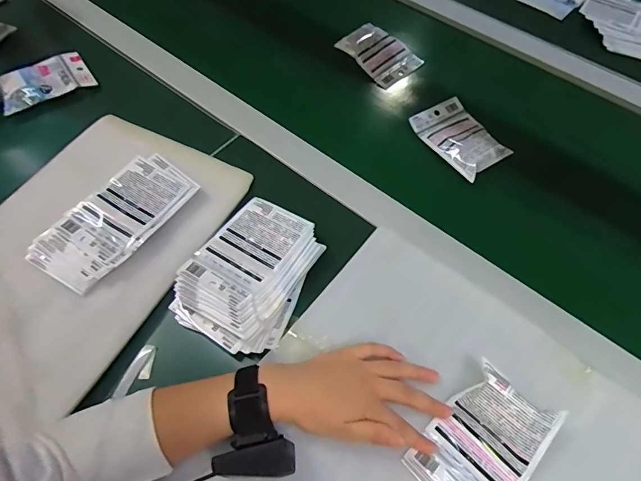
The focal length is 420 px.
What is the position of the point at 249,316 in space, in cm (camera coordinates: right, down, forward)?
(-7.4, 8.1, 44.9)

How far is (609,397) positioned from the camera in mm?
390

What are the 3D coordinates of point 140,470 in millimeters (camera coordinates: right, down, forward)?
(-159, 204, 383)

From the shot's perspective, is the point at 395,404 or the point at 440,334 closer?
the point at 395,404

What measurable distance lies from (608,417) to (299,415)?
11.77 inches

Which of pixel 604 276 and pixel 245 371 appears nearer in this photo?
pixel 245 371

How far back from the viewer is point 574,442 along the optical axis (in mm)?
387

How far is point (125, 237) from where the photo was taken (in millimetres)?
517

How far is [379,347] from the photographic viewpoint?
44.0 centimetres

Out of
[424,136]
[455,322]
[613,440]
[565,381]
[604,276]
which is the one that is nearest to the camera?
[613,440]

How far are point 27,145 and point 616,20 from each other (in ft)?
3.366

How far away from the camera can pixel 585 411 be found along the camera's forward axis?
1.297ft

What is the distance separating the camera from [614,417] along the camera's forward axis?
38.3cm

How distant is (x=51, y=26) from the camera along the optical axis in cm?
71.7

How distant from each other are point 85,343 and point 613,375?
1.991ft

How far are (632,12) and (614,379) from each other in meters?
0.705

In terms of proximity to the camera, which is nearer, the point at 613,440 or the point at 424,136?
the point at 613,440

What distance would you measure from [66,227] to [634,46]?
923mm

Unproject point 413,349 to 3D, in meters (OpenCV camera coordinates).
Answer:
(0.106, 0.123, 0.462)

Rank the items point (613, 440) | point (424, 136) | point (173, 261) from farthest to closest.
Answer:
1. point (424, 136)
2. point (173, 261)
3. point (613, 440)

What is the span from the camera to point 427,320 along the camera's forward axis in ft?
1.574

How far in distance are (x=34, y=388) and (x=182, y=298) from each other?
0.240 metres

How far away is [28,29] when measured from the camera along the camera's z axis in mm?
724
